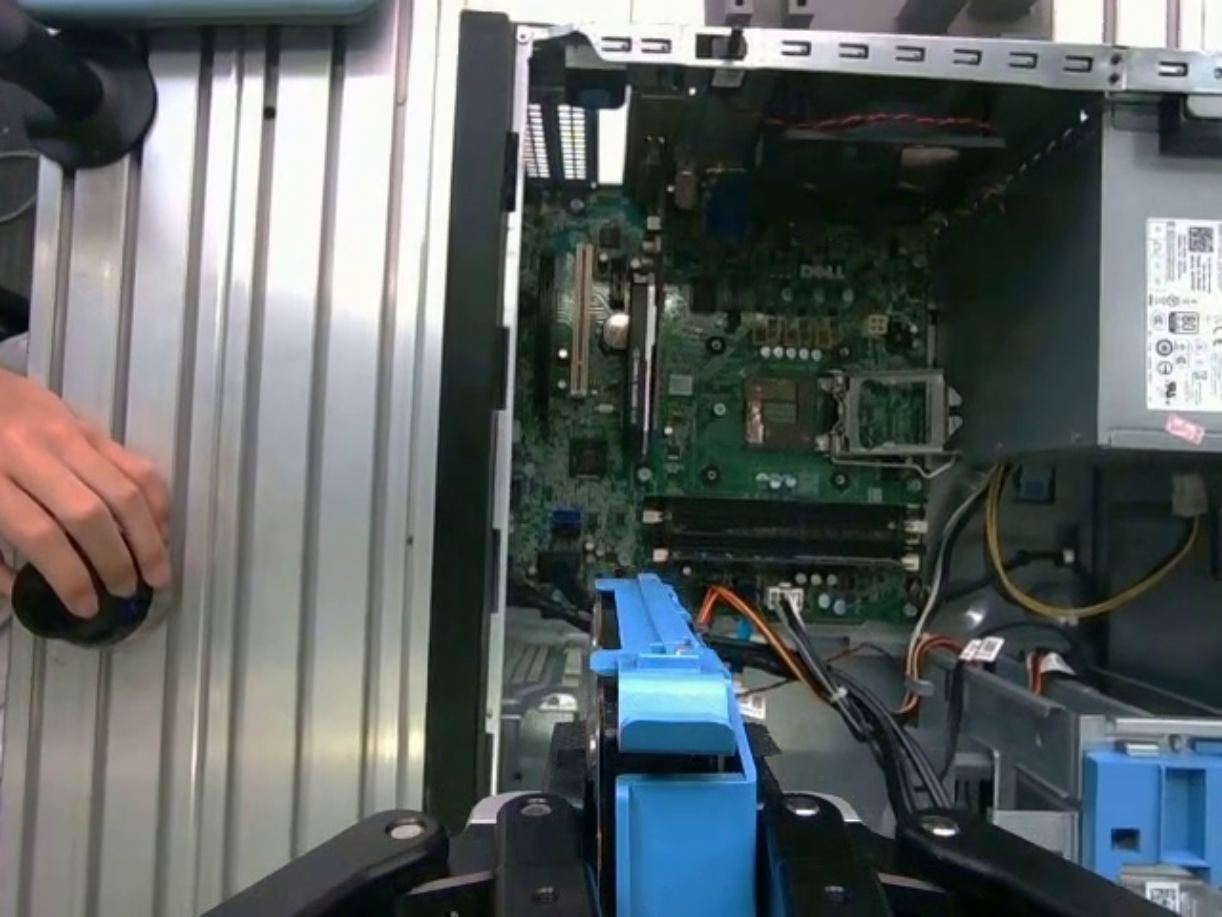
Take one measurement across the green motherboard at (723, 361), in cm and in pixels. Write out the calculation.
True span ~ 20.0 cm
Edge pixels: (711, 584), (731, 237)
Span in the image = sqrt((731 - 711)**2 + (584 - 237)**2) = 348 px
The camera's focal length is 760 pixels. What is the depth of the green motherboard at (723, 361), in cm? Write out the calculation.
Depth = focal length * true span / span in the image = 760 * 20.0 / 348 = 43.7 cm
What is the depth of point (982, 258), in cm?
39.8
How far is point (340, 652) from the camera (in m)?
0.45
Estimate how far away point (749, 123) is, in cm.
33.1
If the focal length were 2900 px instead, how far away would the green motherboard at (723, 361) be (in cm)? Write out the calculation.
Depth = focal length * true span / span in the image = 2900 * 20.0 / 348 = 166.7 cm
